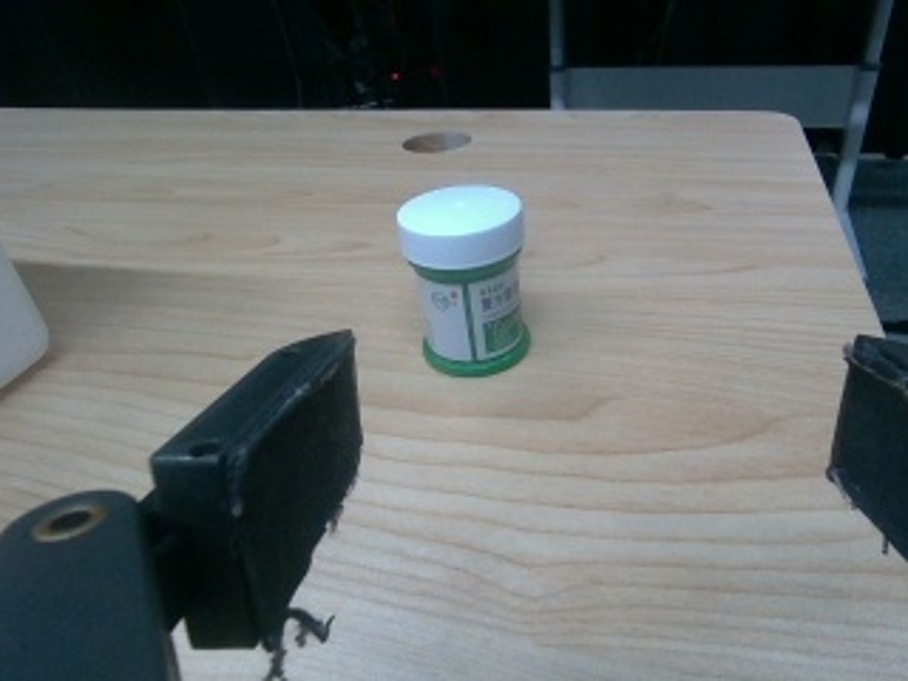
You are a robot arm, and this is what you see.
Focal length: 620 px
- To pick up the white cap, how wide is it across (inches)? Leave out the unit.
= 1.5
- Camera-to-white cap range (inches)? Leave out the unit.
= 7.5
